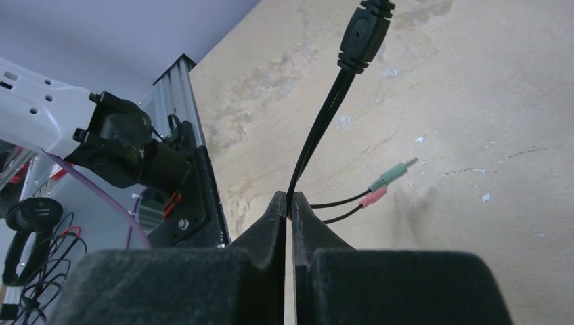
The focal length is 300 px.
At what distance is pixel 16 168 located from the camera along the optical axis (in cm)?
116.2

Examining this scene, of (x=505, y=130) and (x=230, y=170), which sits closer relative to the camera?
(x=505, y=130)

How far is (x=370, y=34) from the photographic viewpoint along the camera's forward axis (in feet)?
0.31

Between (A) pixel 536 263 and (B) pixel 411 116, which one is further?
(B) pixel 411 116

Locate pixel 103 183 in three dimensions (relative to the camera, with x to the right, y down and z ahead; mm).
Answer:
(-361, 30, 558)

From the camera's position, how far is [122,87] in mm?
601

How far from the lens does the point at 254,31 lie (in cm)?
49.1

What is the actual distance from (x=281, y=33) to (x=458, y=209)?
0.35 metres

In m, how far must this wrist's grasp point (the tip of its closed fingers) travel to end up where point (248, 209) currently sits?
0.20

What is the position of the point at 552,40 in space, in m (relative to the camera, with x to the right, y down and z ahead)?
(0.206, -0.100, 0.231)

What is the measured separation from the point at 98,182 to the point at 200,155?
0.923ft

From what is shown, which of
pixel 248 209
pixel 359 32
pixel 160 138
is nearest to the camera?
pixel 359 32

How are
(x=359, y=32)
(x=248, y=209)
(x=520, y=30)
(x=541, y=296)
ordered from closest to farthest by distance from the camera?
1. (x=359, y=32)
2. (x=541, y=296)
3. (x=520, y=30)
4. (x=248, y=209)

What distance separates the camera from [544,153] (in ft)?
0.68

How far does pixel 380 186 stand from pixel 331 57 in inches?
7.32

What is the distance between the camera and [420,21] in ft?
1.01

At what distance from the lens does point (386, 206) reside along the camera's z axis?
0.834 ft

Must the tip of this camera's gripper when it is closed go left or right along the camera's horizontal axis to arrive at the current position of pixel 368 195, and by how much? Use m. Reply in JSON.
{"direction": "right", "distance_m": 0.071}

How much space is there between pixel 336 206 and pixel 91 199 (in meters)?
0.53

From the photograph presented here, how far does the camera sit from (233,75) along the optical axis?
0.47m

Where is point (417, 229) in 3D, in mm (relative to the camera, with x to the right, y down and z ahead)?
(99, 50, 233)

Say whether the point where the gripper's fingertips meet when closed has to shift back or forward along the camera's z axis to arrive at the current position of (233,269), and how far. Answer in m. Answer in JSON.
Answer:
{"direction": "back", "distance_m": 0.116}

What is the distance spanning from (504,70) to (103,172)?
0.41m

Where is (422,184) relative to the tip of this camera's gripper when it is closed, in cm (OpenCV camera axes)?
(11.0, -0.1, 9.5)

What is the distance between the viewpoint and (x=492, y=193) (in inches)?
8.41

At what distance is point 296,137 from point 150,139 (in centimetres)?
17.8

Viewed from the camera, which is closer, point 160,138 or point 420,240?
point 420,240
